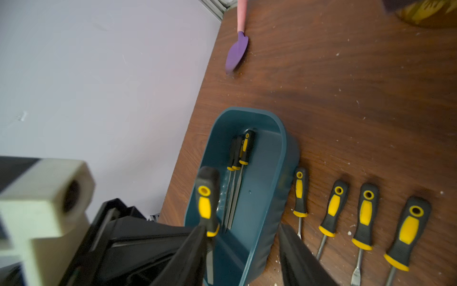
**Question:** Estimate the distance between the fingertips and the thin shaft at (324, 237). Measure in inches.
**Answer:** approx. 6.0 in

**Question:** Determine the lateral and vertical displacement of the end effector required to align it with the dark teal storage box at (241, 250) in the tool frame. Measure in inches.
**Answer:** right 0.3 in, then down 7.2 in

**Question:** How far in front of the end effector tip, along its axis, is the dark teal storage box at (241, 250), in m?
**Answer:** approx. 0.106 m

